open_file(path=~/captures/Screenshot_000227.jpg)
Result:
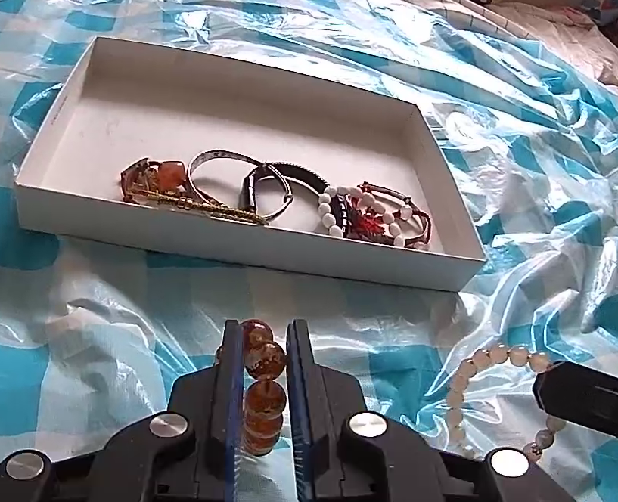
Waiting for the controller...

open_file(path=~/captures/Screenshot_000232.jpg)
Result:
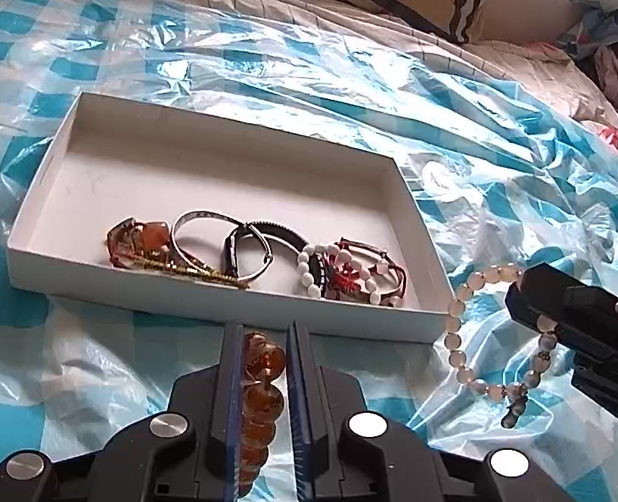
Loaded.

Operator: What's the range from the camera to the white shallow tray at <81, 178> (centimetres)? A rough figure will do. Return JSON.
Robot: {"estimate_cm": 31}
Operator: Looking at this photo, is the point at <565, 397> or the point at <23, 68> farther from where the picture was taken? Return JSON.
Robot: {"estimate": "point at <23, 68>"}
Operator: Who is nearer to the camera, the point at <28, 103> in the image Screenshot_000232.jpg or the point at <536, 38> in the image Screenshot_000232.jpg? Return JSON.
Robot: {"estimate": "point at <28, 103> in the image Screenshot_000232.jpg"}
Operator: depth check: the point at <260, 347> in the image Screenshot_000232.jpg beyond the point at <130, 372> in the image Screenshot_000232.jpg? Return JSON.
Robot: {"estimate": false}
